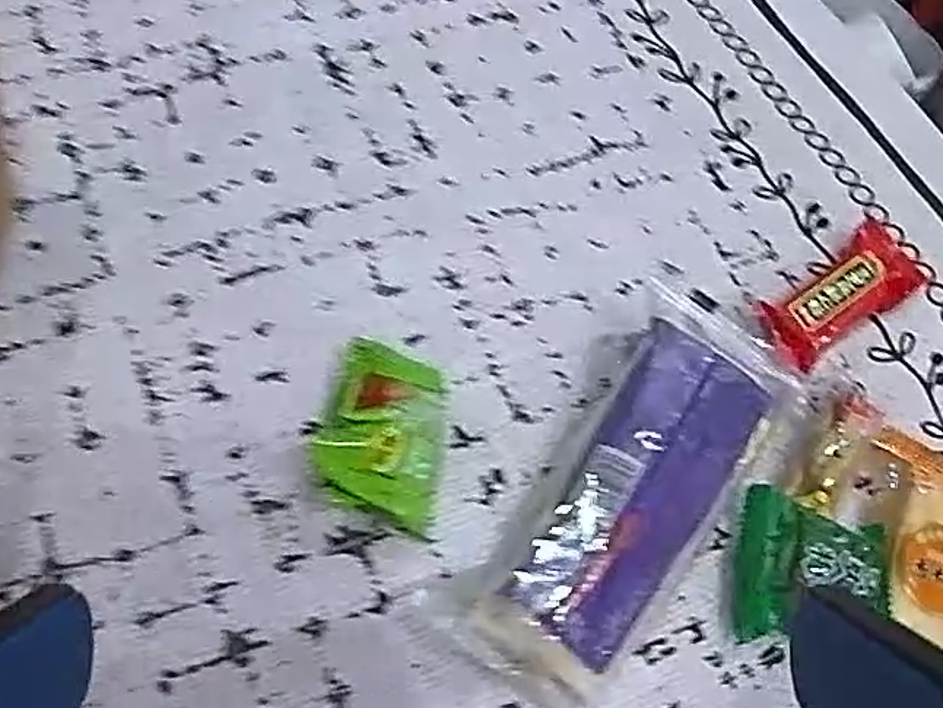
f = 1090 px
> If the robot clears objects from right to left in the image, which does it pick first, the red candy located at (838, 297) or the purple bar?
the red candy
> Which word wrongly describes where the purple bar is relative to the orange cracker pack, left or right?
right
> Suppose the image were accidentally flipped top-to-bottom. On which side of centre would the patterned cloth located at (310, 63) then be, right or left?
left
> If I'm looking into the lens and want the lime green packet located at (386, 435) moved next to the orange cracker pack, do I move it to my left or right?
left
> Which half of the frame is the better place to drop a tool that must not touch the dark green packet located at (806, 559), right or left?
left
